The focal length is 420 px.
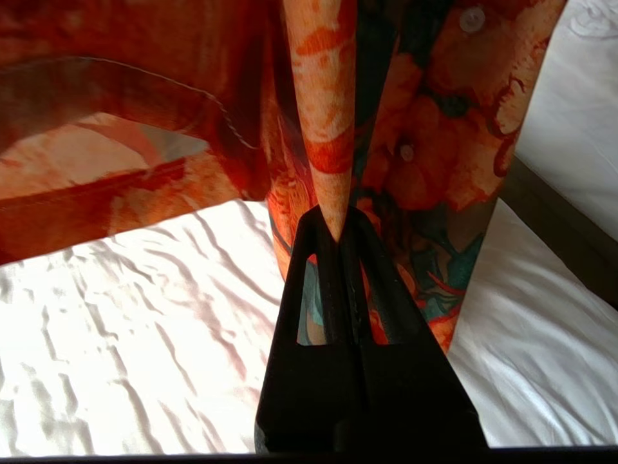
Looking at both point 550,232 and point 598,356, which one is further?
point 550,232

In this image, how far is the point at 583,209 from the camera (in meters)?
1.100

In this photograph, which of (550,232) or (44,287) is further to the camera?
(550,232)

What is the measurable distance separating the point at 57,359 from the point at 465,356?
0.512m

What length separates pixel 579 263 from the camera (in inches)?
44.96

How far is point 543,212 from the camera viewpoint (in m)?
1.191

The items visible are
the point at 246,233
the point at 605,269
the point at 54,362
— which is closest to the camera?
the point at 54,362

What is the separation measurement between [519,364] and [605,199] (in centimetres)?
72.8

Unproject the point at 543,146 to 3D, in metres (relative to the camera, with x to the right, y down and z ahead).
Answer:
(0.621, -0.228, 1.120)

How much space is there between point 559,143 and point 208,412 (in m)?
1.063

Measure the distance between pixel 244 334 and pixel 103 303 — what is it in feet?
0.630

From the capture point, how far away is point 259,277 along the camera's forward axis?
0.574m

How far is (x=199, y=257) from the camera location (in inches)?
22.95

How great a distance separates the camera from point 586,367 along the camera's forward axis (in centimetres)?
53.6

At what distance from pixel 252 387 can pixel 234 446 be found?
67mm

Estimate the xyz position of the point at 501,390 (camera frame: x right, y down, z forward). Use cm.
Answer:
(23.7, 19.7, 51.5)

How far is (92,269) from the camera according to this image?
55.9 cm

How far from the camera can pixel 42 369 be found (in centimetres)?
48.5

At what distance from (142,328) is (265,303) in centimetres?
16.2

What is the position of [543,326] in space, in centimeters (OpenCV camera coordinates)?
(31.2, 12.6, 55.9)

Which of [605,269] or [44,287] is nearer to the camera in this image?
[44,287]

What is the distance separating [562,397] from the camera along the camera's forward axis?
516 millimetres

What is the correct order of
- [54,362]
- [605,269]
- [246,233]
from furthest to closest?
[605,269] > [246,233] > [54,362]
